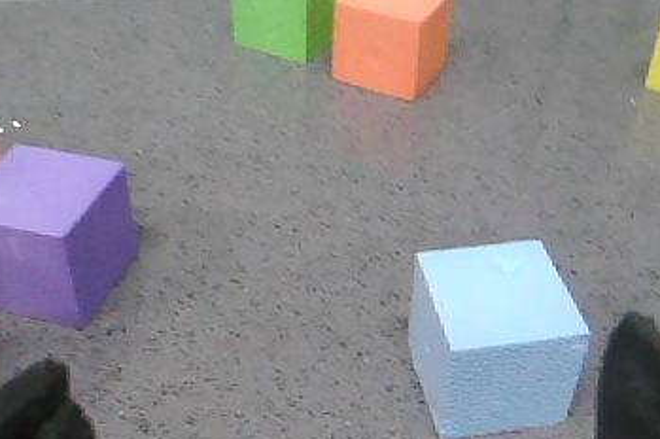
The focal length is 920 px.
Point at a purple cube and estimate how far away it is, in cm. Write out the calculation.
Position in the image: (42, 229)
Endpoints: (25, 314), (58, 151)
Apparent span = sqrt((58 - 25)^2 + (314 - 151)^2) = 166 px
Physical span ≈ 8.2 cm
Depth = focal length * physical span / apparent span = 920 * 8.2 / 166 = 45.4 cm
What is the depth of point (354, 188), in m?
0.549
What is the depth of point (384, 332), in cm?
46.0
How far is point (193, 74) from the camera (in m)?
0.645
